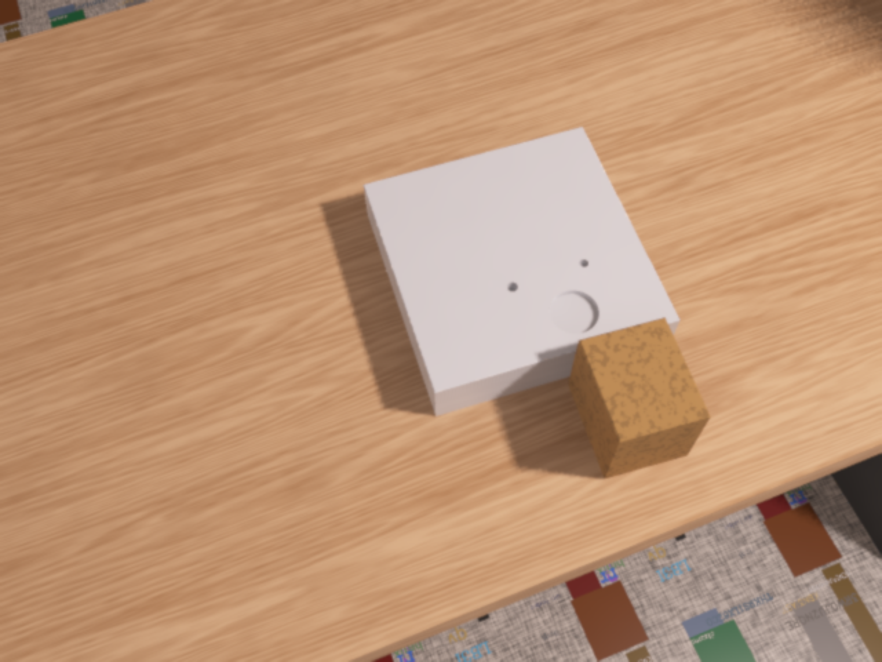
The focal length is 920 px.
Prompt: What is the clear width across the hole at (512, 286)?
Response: 7 mm

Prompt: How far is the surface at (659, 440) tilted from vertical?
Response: 0 degrees

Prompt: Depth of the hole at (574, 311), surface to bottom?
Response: 4 mm

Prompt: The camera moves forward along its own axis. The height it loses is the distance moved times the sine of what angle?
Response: 62 degrees

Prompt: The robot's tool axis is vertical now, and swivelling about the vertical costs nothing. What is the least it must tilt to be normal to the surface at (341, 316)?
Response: 0 degrees

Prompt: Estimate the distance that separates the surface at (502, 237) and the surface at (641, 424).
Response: 154 mm

